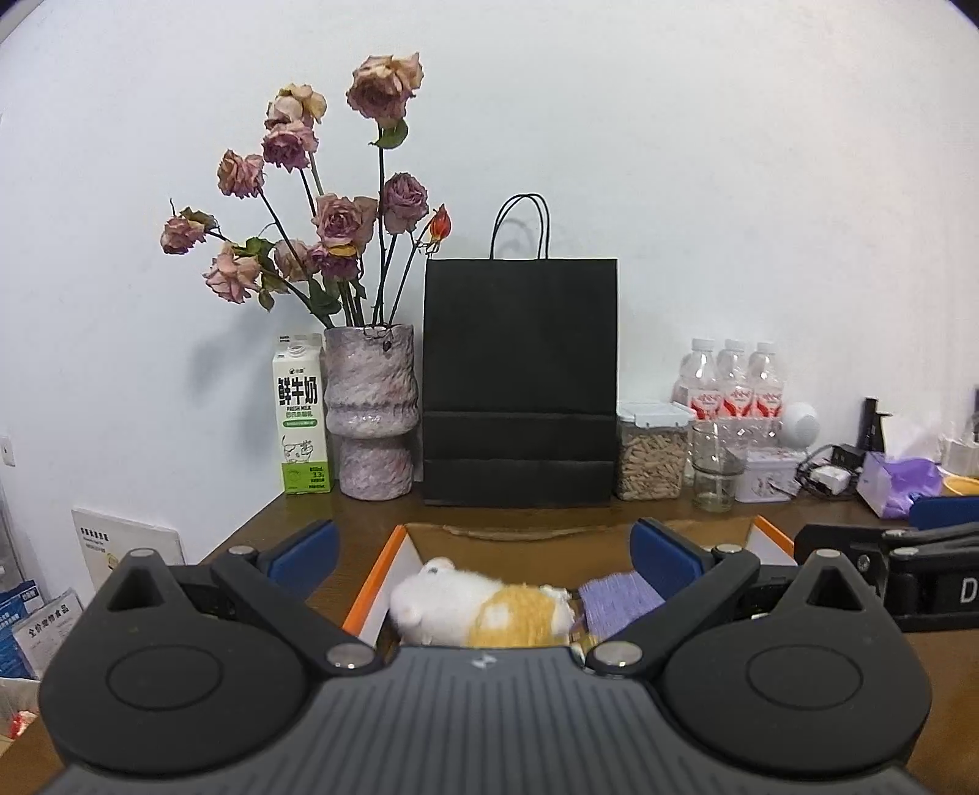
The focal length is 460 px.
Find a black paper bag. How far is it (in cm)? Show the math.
Pixel: (521, 337)
Opposite edges: (423, 349), (616, 351)
Span in pixels = sqrt((616 - 423)^2 + (351 - 349)^2) = 193 px
Physical span: about 24.7 cm
Distance = focal length * physical span / span in pixels = 460 * 24.7 / 193 = 58.9 cm
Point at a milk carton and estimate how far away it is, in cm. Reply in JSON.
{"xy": [297, 377], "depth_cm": 61.0}
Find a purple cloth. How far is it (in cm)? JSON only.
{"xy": [613, 600], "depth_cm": 33.9}
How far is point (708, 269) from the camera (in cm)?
64.3
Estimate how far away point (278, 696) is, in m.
0.05
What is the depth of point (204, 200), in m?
0.66
